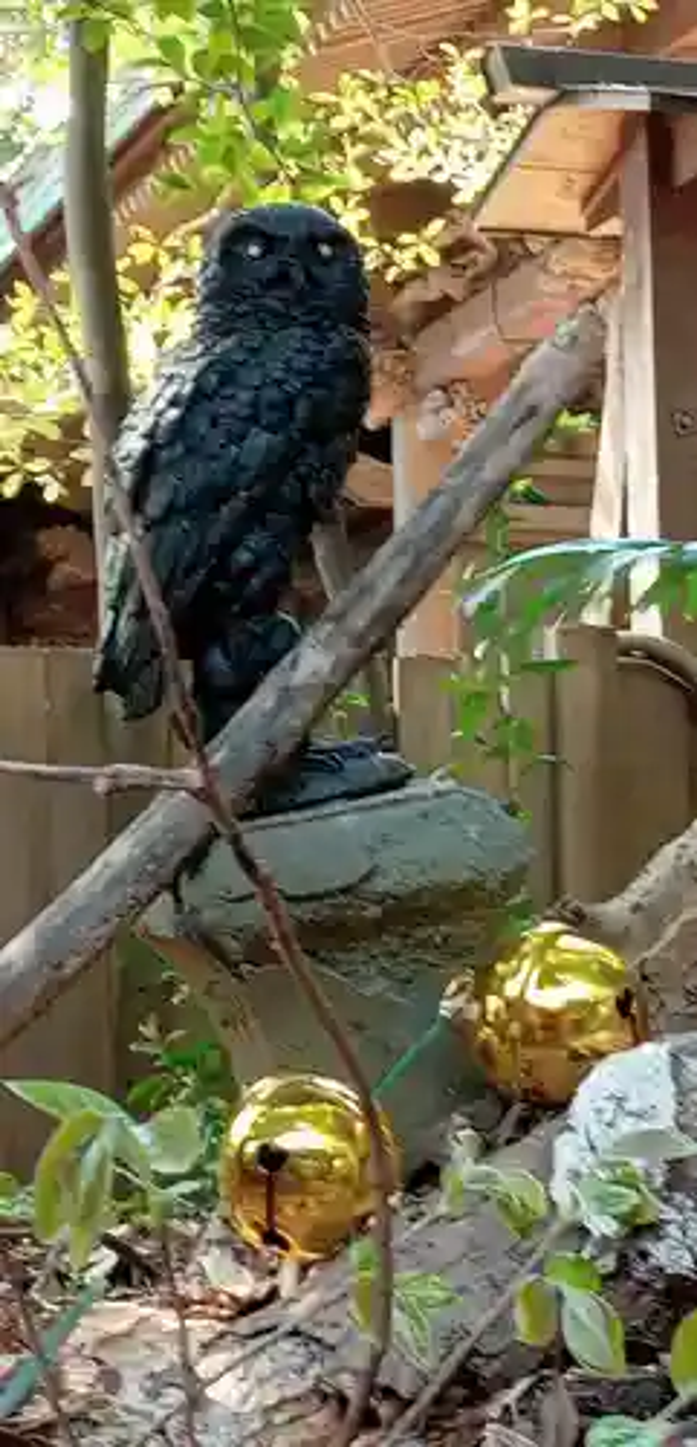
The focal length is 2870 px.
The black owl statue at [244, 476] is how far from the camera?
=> about 1.94 meters
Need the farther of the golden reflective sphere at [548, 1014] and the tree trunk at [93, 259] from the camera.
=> the tree trunk
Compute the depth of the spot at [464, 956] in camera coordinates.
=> about 2.04 meters
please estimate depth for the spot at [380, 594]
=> about 1.73 meters
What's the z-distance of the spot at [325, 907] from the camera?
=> about 1.95 meters
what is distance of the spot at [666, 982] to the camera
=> about 2.18 meters
